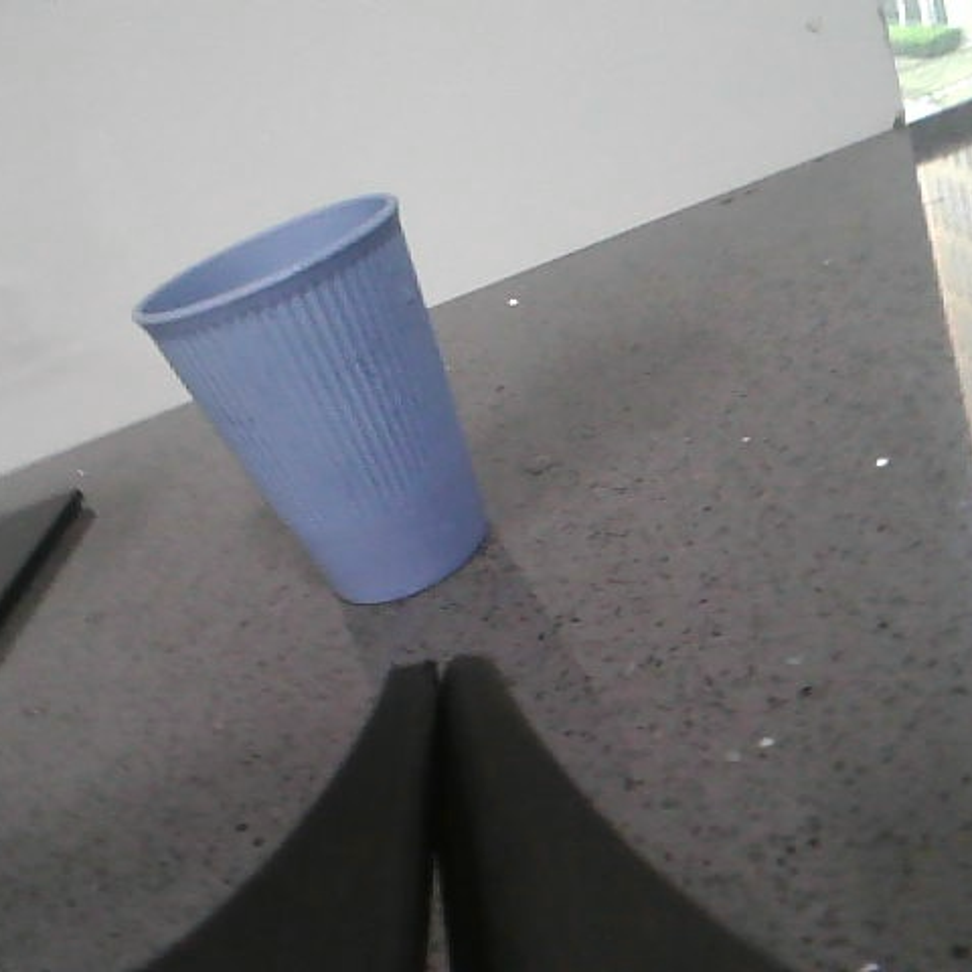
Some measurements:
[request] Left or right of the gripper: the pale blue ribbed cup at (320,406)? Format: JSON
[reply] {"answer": "left"}
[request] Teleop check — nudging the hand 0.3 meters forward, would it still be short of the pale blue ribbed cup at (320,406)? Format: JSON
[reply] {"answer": false}
